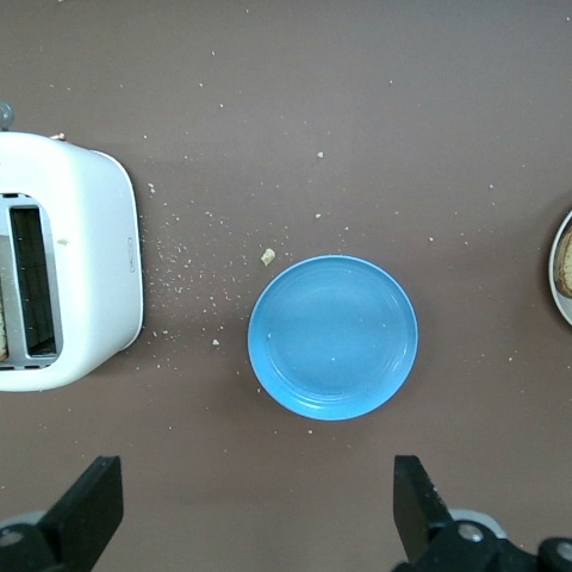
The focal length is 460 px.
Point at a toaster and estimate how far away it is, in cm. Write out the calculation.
Location: (55, 201)
Edge pixels: (22, 132), (47, 389)
Apparent size = √((47 - 22)² + (389 - 132)²) = 258 px
Actual size ≈ 21.5 cm
Distance from the camera = focal length × actual size / apparent size = 460 × 21.5 / 258 = 38.3 cm
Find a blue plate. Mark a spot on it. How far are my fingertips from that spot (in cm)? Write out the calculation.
Where the fingertips would meet: at (259, 465), depth ≈ 16.4 cm
Blue plate: at (334, 324), depth ≈ 55.2 cm
Ahead = object depth - fingertip depth = 55.2 - 16.4 = 38.8 cm
Right of the fingertips ≈ 6.5 cm
Down from the fingertips ≈ -2.2 cm
Straight-line distance = √(ahead² + right² + down²) = √(38.8² + 6.5² + (-2.2)²) = 39.4 cm
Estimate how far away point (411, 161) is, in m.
0.531
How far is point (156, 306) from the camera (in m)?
0.552
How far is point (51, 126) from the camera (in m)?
0.519
